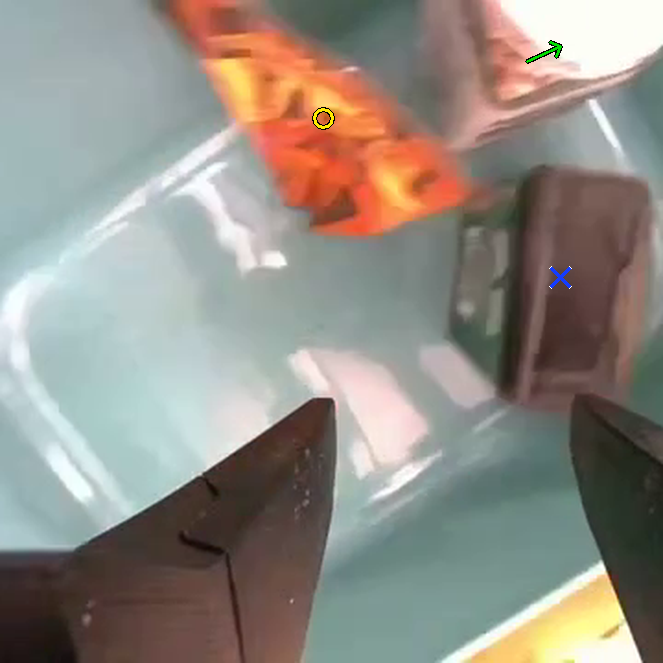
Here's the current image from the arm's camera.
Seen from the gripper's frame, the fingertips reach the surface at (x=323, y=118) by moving 3.0 cm to the left, 5.2 cm up and 4.5 cm forward.
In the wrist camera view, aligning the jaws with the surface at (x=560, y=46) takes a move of 1.7 cm to the right and 6.5 cm up.
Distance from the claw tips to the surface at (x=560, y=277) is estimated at 5.0 cm.
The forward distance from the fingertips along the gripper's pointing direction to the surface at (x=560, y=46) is 2.4 cm.
